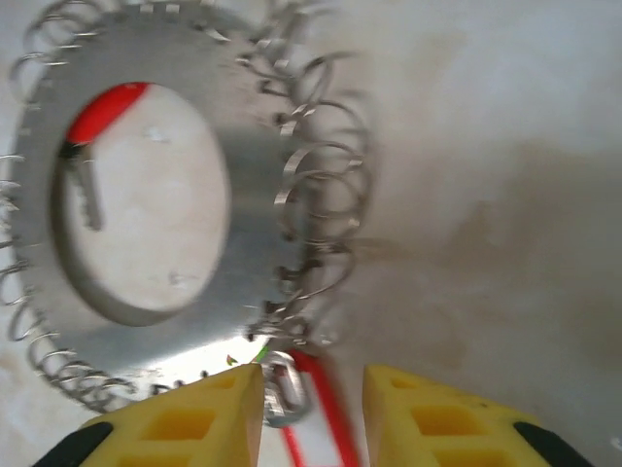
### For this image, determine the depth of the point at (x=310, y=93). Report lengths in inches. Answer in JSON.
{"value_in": 4.5}

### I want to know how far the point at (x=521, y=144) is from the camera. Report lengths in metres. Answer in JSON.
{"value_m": 0.094}

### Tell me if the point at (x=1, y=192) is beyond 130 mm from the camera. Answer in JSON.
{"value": true}

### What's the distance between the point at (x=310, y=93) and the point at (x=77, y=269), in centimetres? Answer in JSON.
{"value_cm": 12.1}

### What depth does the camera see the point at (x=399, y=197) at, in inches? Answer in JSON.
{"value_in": 4.2}

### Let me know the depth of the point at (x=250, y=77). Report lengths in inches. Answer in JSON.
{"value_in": 4.9}

